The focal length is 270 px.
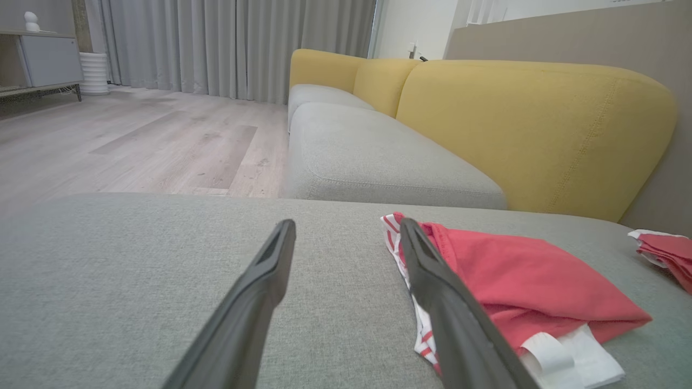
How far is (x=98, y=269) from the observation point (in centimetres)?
20.9

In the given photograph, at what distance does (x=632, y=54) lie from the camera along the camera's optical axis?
2.309 ft

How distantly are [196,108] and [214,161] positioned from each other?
55.68 inches

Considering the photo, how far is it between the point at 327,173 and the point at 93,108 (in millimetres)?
2375

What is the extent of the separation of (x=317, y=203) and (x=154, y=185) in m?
1.026

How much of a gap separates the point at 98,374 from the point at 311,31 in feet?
11.830

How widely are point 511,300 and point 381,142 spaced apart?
645 mm

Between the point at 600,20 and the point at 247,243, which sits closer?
the point at 247,243

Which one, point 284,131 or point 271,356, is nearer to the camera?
point 271,356

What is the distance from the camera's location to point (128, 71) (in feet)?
9.377

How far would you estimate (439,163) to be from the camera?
2.365ft

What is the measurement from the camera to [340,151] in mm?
681

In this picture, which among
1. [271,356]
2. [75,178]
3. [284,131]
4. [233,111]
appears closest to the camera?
[271,356]

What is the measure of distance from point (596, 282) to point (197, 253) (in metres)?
0.364

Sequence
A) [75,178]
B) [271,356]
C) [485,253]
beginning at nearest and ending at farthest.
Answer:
[271,356]
[485,253]
[75,178]

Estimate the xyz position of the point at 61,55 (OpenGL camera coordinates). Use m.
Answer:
(-2.066, 1.094, -1.774)

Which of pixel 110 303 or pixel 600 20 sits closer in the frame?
pixel 110 303

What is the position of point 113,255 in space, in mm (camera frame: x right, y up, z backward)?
(-206, -44, -227)

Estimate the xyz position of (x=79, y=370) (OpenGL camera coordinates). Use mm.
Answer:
(-154, -95, -142)

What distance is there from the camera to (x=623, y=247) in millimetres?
393

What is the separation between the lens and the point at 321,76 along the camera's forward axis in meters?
2.599

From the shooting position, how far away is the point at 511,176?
748 mm

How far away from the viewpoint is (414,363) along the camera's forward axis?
0.576 ft
